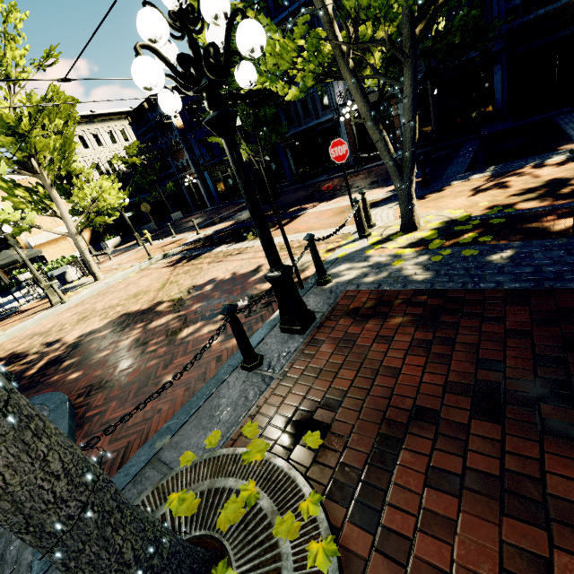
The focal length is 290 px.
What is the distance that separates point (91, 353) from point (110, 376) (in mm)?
1589

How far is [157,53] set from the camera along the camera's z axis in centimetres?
237

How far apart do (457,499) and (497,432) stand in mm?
546

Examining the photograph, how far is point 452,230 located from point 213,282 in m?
5.40

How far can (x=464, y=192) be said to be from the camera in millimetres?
6832

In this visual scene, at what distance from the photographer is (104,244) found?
25.8m

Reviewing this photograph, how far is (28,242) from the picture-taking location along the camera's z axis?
84.5ft

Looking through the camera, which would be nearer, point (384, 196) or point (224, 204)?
point (384, 196)

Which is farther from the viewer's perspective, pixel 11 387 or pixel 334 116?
pixel 334 116

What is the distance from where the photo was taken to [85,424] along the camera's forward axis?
3754 millimetres

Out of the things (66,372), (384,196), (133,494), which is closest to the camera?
(133,494)

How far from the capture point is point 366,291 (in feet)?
13.6

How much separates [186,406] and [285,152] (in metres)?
24.8

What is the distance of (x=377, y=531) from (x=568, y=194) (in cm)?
605

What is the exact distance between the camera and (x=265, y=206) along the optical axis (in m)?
17.5

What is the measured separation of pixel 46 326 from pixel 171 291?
4.78 m

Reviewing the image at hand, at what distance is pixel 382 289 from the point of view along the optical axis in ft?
13.2

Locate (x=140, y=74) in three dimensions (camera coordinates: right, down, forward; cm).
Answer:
(-114, -165, 223)

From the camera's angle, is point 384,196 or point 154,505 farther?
point 384,196

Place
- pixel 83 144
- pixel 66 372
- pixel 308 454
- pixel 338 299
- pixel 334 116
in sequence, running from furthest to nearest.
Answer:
pixel 83 144
pixel 334 116
pixel 66 372
pixel 338 299
pixel 308 454

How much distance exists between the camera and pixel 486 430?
196cm

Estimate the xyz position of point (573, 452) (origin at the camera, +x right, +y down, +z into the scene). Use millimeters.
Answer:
(1700, 982, 1703)

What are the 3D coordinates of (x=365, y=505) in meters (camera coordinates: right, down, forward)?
(0.50, 1.38, 1.82)
